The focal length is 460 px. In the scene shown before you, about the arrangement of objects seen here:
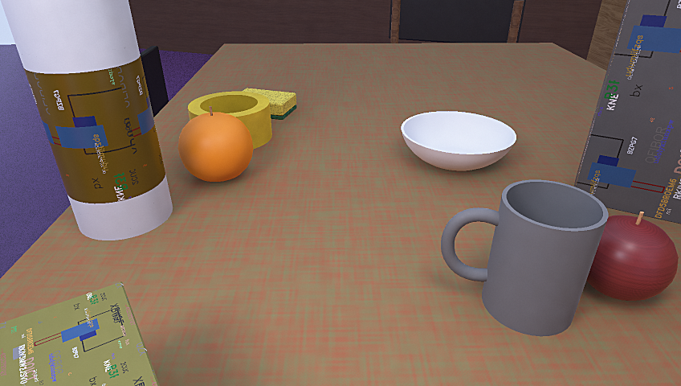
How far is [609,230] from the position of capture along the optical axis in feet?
1.11

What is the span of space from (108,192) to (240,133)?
0.487 feet

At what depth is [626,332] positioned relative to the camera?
1.073 feet

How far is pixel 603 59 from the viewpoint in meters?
2.06

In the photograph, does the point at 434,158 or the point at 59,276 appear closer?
the point at 59,276

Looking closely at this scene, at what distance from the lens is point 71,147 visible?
37.8 cm

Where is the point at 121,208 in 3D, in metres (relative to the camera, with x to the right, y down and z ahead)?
(-0.197, 0.014, 0.412)

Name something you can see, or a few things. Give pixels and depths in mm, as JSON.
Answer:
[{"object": "bowl", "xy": [458, 139], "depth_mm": 605}, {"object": "mug", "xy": [533, 253], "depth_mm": 295}]

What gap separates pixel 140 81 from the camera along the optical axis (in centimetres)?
39.3

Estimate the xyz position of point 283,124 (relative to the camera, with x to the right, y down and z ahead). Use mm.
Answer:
(-85, -102, 677)

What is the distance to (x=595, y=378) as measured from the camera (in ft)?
0.96

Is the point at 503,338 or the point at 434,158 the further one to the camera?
the point at 434,158

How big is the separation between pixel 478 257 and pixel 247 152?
26.5 cm

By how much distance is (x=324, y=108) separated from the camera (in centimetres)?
73.5

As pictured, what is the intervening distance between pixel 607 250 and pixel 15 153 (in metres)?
2.80

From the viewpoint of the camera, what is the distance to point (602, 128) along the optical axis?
0.44 meters

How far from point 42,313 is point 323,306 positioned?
182 millimetres

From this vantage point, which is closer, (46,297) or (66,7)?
(66,7)
